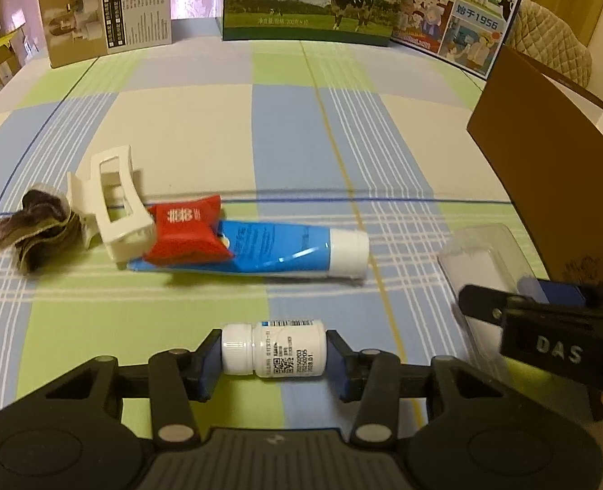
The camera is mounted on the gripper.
Question: Tell me how far into the scene point (115, 181) sits, measured from the camera.
A: 19.3 cm
B: 9.7 cm
Answer: A: 19.3 cm

Question: Could you estimate how far point (422, 237) is from the camera?
A: 40.4 cm
B: 23.6 cm
C: 69.4 cm
D: 13.7 cm
Answer: B: 23.6 cm

Question: Estimate the distance from the camera to point (174, 195).
A: 12.0 cm
B: 22.4 cm
C: 6.4 cm
Answer: B: 22.4 cm

Question: I need to know which of point (338, 187) and point (482, 67) is farther from the camera.
A: point (482, 67)
B: point (338, 187)
Answer: A: point (482, 67)

